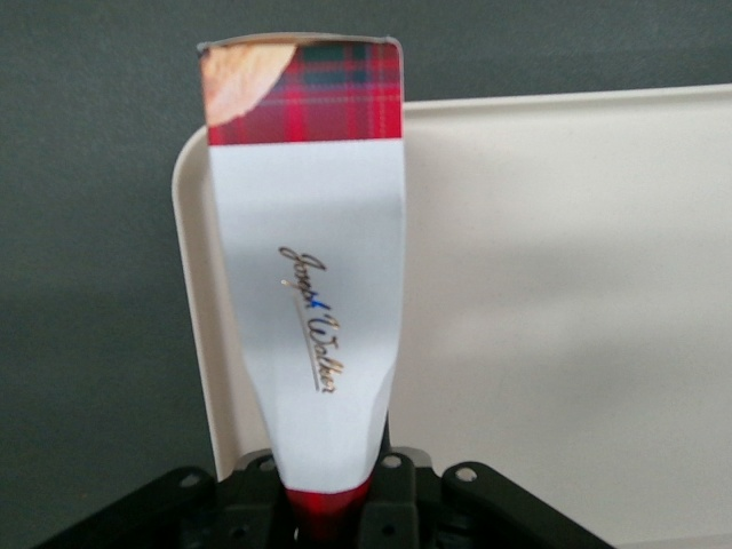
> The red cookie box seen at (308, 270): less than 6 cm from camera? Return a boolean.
False
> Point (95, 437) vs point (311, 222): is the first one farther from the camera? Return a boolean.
True
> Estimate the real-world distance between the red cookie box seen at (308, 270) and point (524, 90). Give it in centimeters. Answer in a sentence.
The vector from the red cookie box seen at (308, 270) to point (524, 90) has a length of 17.1 cm.
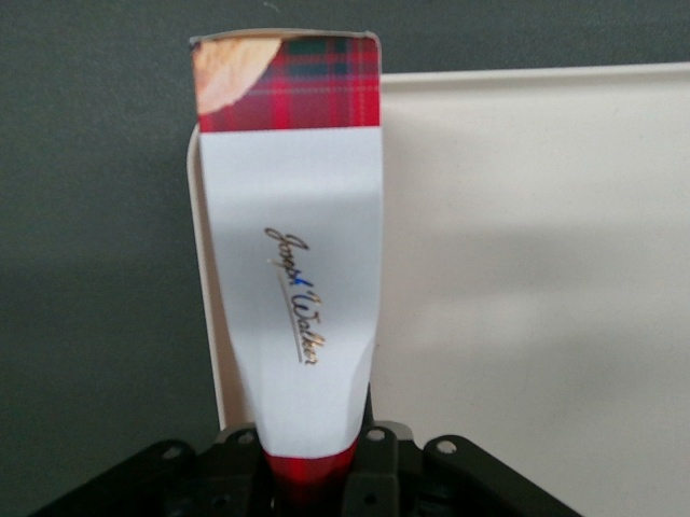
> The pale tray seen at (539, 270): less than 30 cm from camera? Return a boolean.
True
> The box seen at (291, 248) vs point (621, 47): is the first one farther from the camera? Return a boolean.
False
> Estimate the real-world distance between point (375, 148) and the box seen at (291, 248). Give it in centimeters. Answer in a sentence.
The vector from point (375, 148) to the box seen at (291, 248) has a length of 2.7 cm.
